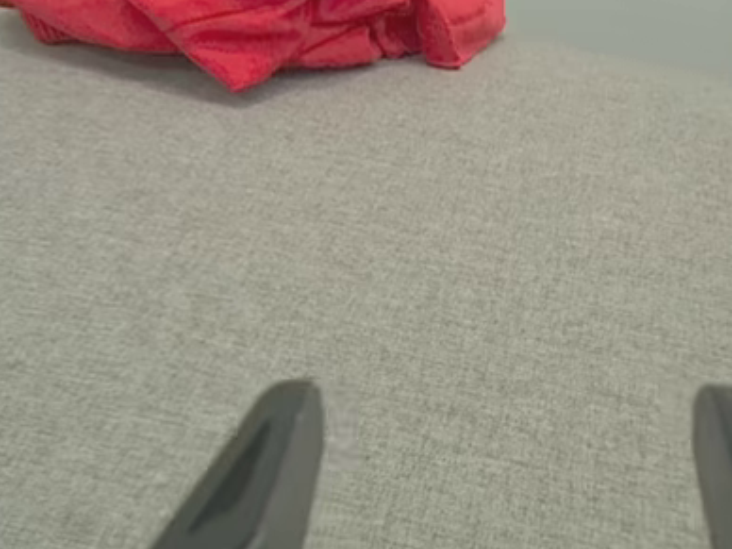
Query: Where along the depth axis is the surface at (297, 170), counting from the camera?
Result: ~308mm
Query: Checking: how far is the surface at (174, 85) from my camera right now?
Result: ~358mm
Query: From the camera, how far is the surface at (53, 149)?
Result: ~317mm
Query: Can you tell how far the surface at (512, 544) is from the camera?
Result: ~193mm
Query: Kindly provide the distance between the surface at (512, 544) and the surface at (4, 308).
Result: ~145mm
